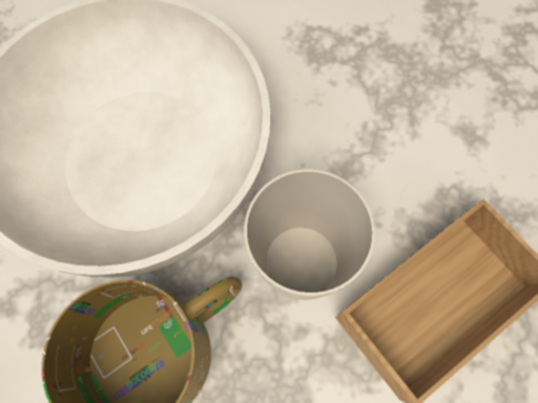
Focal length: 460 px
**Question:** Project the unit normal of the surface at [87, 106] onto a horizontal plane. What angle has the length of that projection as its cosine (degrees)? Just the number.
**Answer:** 57

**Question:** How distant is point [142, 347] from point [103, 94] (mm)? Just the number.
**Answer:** 197

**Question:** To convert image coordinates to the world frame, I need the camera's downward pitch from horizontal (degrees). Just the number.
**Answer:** 71

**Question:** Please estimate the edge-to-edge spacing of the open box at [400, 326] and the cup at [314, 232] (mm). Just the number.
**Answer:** 13

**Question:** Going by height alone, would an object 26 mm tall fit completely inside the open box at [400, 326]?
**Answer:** Yes.

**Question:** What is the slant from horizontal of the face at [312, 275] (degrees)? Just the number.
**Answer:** 0

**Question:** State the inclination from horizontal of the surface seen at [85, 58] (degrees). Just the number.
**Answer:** 53

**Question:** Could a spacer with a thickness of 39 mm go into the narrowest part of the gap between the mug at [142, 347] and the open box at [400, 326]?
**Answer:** Yes.

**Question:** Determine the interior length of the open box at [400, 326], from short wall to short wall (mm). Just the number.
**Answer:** 113

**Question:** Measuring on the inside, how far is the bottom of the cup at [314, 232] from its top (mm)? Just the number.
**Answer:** 87

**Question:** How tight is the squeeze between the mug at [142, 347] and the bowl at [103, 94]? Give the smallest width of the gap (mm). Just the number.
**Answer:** 5

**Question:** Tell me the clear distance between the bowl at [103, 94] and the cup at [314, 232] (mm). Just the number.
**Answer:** 14

